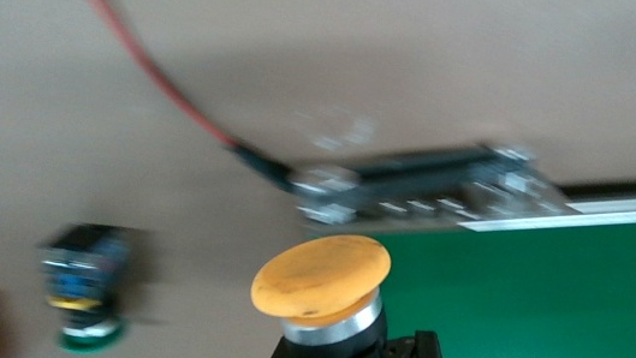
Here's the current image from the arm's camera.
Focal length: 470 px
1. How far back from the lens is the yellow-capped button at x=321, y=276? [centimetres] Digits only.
13.1
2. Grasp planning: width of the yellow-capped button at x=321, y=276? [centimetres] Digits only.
4.0
